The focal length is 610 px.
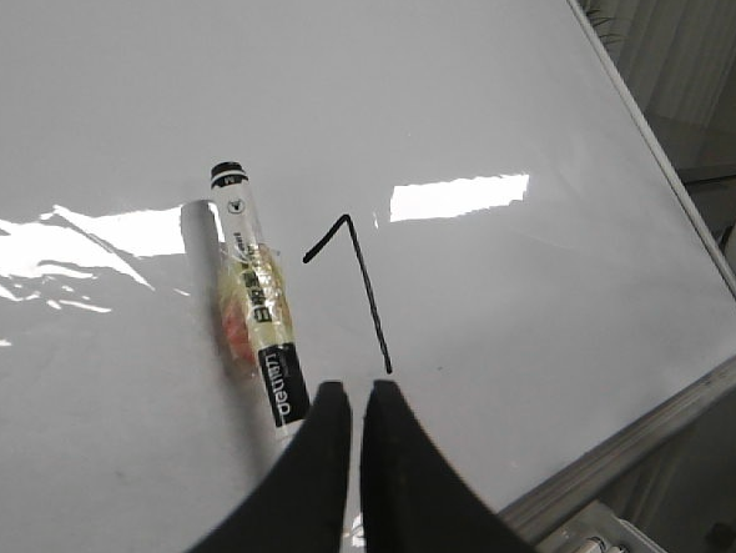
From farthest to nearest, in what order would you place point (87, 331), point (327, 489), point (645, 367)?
point (645, 367), point (87, 331), point (327, 489)

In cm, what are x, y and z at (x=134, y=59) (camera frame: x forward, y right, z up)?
(27.4, -10.5, 9.8)

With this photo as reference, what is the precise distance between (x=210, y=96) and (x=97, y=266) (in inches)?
4.20

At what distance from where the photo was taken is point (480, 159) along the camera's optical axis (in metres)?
0.413

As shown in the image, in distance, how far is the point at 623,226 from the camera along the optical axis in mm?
499

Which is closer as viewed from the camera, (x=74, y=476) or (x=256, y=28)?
(x=74, y=476)

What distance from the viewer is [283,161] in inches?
11.97

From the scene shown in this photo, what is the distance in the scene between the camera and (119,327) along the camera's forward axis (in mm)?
225

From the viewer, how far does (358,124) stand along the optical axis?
13.80 inches

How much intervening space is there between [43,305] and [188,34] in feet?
0.515

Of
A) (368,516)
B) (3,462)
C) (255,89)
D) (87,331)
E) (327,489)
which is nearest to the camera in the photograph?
(327,489)

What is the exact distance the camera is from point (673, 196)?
1.897 feet

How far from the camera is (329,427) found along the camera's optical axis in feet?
0.307

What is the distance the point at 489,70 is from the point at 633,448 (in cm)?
28.3

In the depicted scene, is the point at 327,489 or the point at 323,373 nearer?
the point at 327,489

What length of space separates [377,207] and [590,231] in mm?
208

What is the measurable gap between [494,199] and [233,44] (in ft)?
0.624

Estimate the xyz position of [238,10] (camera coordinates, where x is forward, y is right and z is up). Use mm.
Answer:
(327, -70, 143)

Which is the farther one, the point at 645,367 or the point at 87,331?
the point at 645,367

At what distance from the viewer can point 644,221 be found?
0.523m

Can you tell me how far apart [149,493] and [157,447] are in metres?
0.015

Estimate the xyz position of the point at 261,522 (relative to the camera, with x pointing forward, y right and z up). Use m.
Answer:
(0.071, -0.012, -0.028)

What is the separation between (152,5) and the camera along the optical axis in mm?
293
